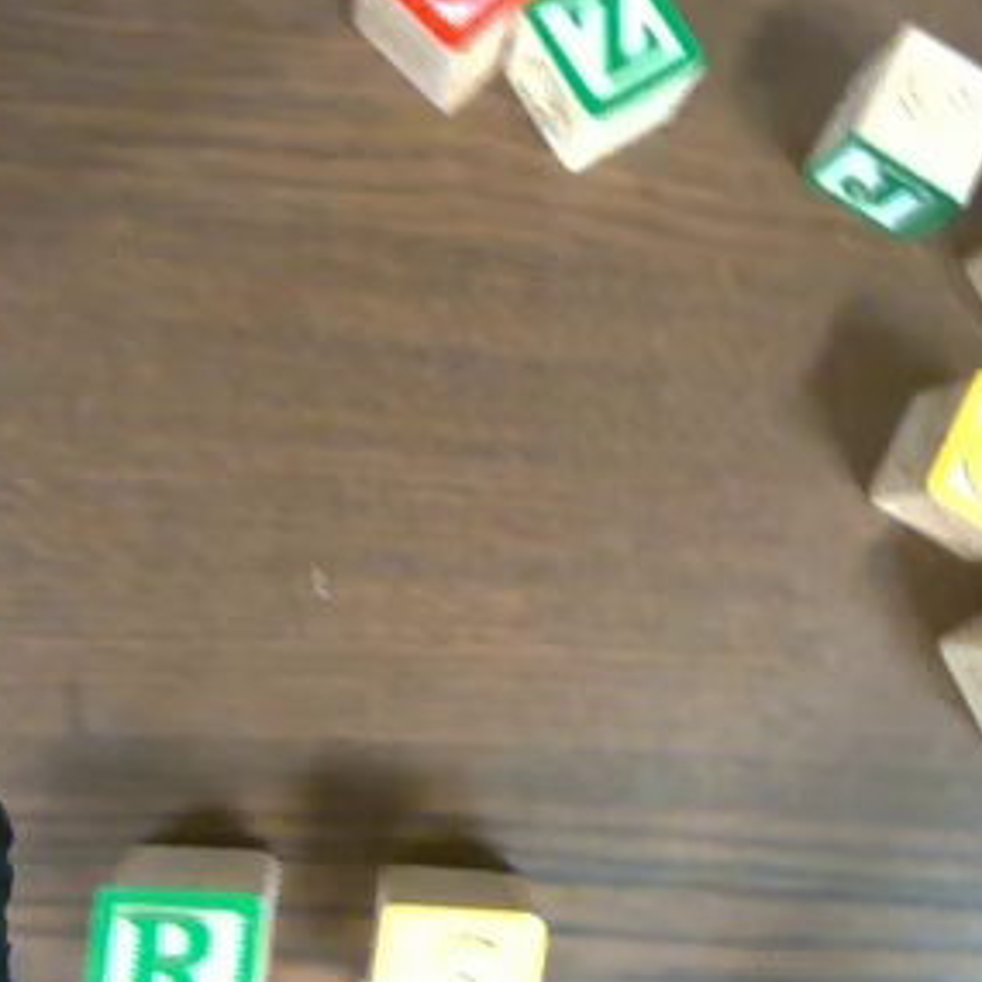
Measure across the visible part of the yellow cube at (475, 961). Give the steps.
Actual size ≈ 3.3 cm
Endpoints: (370, 961), (546, 961)
Apparent size = 546 - 370 = 176 px
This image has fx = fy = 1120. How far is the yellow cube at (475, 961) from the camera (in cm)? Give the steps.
Distance = focal length · actual size / apparent size = 1120 · 3.3 / 176 = 21.0 cm
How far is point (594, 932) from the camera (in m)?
0.24
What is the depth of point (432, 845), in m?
0.24
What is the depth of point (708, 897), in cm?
24.9
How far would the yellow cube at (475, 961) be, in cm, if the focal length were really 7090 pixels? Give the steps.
Distance = focal length · actual size / apparent size = 7090 · 3.3 / 176 = 132.9 cm
